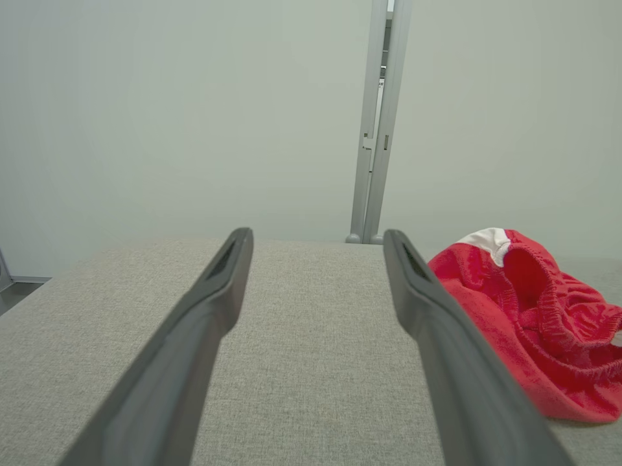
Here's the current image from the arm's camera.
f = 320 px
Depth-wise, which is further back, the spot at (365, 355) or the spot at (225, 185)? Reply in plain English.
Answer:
The spot at (225, 185) is the farther one.
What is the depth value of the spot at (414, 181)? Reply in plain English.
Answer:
Depth: 78.7 centimetres.
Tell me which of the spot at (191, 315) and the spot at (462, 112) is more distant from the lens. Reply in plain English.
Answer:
The spot at (462, 112), by depth.
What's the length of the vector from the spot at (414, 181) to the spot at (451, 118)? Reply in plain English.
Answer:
16.6 centimetres
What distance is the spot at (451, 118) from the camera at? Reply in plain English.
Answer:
It's about 72.0 centimetres away.
